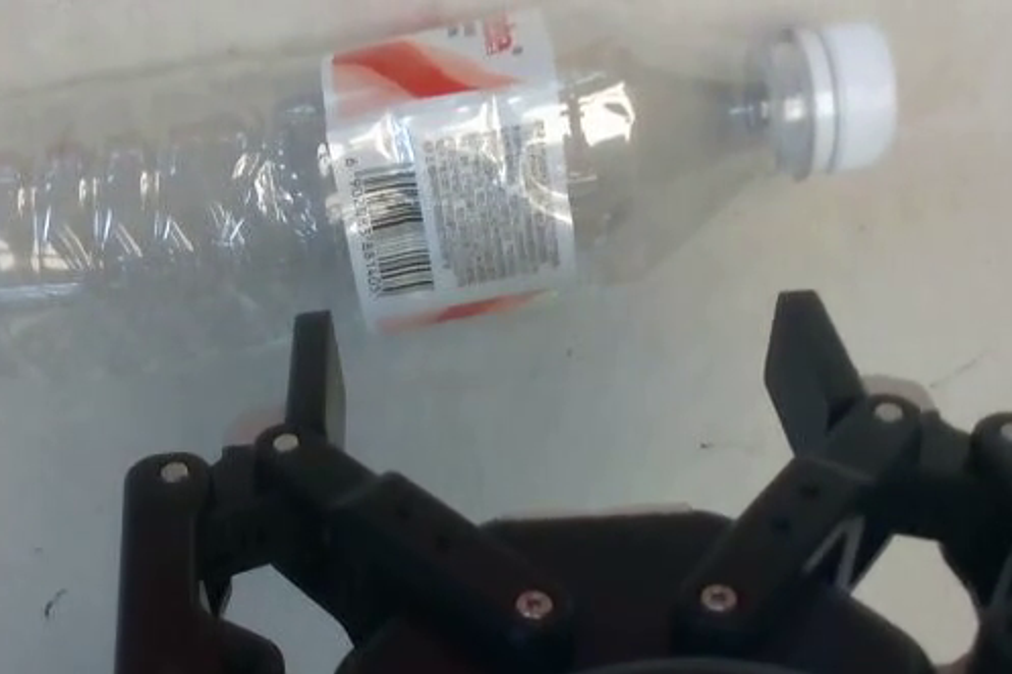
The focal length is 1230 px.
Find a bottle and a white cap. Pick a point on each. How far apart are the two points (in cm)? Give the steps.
Bottle: pixel (147, 218), depth ~ 27.2 cm
White cap: pixel (850, 55), depth ~ 26.7 cm
Difference in the image plane ~ 15.5 cm
Depth difference = 27.2 - 26.7 = 0.5 cm
Distance = sqrt(difference in the image plane**2 + depth difference**2) = sqrt(15.5**2 + 0.5**2) = 15.5 cm
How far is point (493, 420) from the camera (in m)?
0.38
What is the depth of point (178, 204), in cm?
27.0
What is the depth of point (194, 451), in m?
0.39
